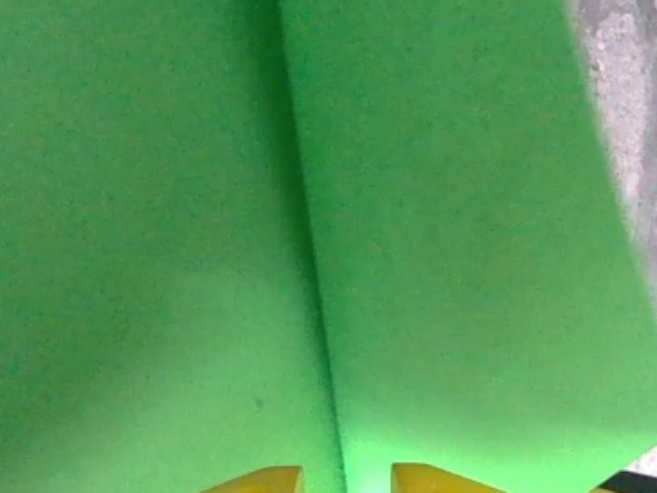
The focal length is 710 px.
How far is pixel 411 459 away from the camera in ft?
0.43

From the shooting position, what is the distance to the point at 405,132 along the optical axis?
10.5 centimetres

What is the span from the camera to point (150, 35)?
0.09 metres

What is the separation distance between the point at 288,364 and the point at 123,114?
0.184 ft

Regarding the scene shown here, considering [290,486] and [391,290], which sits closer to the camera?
[290,486]

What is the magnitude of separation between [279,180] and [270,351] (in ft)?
0.10

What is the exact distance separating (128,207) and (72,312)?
0.01 meters

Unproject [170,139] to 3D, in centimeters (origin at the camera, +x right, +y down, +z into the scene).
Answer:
(-2.1, -1.4, 9.5)

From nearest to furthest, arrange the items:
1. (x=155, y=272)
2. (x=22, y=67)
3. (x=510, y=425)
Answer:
(x=22, y=67) → (x=155, y=272) → (x=510, y=425)

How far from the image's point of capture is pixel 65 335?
0.306 feet

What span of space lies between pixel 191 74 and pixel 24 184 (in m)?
0.03

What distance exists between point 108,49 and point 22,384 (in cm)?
4.4

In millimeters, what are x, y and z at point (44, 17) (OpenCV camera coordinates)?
(-32, -26, 78)

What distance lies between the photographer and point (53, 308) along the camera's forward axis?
9.1 centimetres

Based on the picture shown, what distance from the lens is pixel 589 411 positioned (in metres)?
0.12

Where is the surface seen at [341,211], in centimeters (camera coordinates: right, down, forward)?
(0.2, -0.6, 11.6)

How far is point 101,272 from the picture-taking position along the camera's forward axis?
9.4cm

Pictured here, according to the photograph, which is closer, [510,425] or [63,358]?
[63,358]

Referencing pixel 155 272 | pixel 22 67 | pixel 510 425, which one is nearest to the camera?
pixel 22 67

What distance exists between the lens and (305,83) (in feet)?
0.35

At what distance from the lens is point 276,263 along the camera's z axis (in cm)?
11.7

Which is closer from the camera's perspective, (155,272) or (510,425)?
(155,272)
